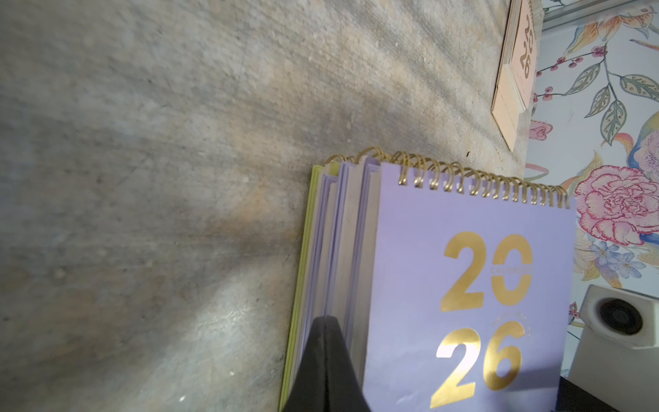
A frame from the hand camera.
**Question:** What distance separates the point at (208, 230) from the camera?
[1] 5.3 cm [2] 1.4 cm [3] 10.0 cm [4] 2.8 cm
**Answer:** [3] 10.0 cm

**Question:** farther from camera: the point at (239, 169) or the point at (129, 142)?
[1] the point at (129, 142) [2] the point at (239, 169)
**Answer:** [2] the point at (239, 169)

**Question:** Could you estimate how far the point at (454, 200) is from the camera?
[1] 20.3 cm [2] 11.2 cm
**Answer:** [2] 11.2 cm

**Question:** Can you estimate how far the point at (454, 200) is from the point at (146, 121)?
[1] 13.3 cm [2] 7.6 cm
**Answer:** [1] 13.3 cm

